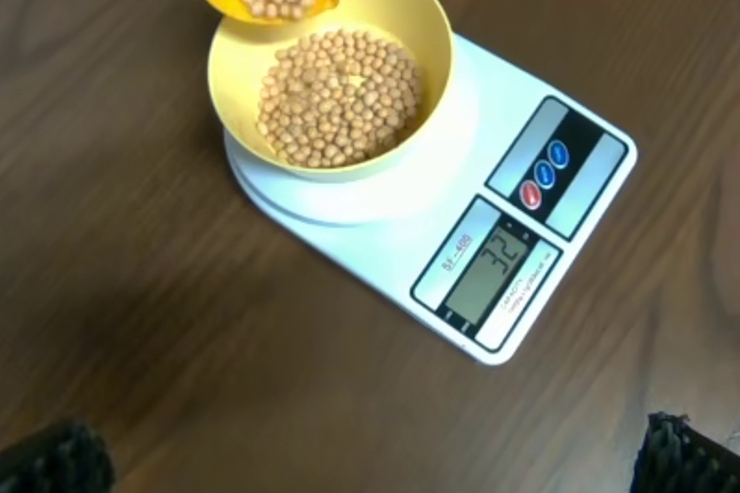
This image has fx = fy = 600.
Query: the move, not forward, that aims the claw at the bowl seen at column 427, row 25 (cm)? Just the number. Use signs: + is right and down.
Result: 2.6, -3.9
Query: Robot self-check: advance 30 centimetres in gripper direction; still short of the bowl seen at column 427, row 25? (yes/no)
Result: no
